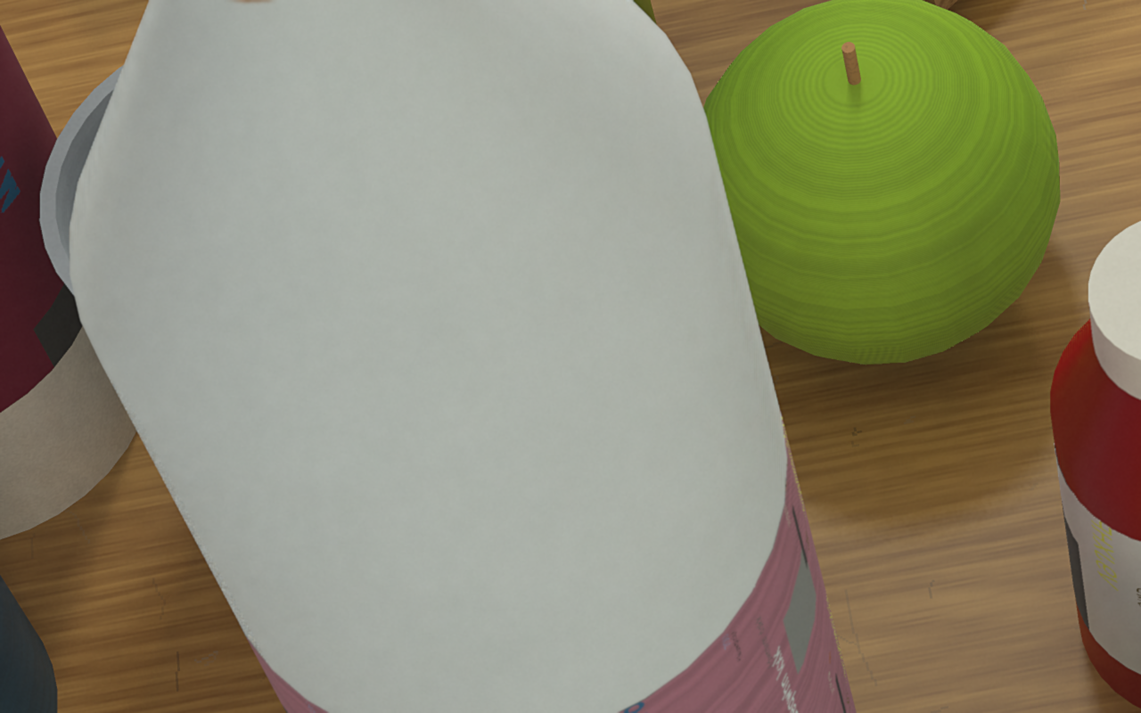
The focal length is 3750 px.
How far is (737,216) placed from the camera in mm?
710

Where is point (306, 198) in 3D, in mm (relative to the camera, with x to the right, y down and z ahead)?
(-32, -19, 459)

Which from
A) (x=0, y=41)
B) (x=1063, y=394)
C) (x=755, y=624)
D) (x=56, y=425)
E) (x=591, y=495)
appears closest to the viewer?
(x=591, y=495)

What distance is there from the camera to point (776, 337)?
0.731 m

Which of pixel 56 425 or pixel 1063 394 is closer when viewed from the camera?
pixel 1063 394

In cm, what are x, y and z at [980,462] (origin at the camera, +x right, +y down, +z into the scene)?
(8.0, 2.1, 73.3)

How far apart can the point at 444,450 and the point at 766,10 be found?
34.1 centimetres

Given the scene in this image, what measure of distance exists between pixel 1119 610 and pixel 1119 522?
0.034 meters

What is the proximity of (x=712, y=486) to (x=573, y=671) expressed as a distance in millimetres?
34

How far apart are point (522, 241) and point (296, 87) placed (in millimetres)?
37

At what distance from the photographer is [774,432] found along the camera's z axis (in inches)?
21.54

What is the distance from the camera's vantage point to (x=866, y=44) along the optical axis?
709 mm

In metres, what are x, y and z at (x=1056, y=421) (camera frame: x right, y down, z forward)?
(0.083, 0.011, 0.643)

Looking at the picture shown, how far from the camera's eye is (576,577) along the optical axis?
50.9 centimetres

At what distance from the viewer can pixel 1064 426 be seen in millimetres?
640

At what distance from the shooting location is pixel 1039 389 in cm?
73.9

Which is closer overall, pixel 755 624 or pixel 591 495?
pixel 591 495

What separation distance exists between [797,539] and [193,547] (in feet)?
0.711

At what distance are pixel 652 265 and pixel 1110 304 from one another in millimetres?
154

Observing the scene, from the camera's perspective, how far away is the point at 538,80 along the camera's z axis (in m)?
0.469

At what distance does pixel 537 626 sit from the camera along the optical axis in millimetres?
516

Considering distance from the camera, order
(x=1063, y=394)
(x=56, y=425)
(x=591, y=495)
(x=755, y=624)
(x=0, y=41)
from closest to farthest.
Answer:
(x=591, y=495) < (x=755, y=624) < (x=1063, y=394) < (x=0, y=41) < (x=56, y=425)

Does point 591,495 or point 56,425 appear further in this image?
point 56,425
